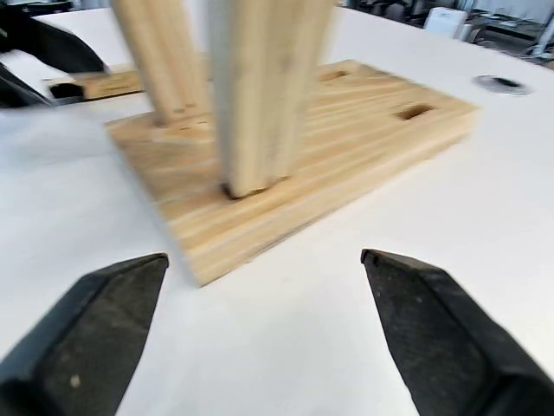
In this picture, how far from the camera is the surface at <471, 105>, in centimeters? About 22.6 centimeters.
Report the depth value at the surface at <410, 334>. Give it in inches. About 2.8 inches.
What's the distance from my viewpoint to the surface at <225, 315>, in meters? About 0.125 meters.
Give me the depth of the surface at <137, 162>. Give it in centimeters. About 17.5 centimeters.
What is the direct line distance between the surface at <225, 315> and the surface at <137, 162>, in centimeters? About 12.0 centimeters.
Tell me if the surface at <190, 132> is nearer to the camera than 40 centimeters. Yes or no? Yes.
